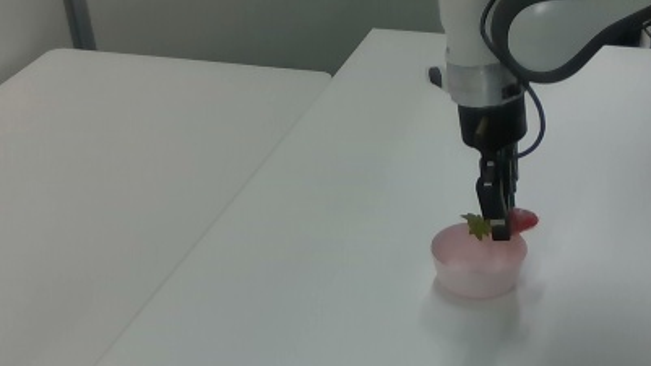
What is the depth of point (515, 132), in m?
1.102
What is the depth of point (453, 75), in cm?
107.8
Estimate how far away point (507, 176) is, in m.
1.137
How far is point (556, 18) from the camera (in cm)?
90.9
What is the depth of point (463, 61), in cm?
105.6
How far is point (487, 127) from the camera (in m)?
1.094
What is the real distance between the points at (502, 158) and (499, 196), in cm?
4.7
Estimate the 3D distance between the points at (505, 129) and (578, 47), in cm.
18.2
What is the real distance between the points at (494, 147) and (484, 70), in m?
0.093
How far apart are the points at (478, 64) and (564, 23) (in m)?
0.154
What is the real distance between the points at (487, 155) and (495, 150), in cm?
1.1
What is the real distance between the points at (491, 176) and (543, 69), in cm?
18.9
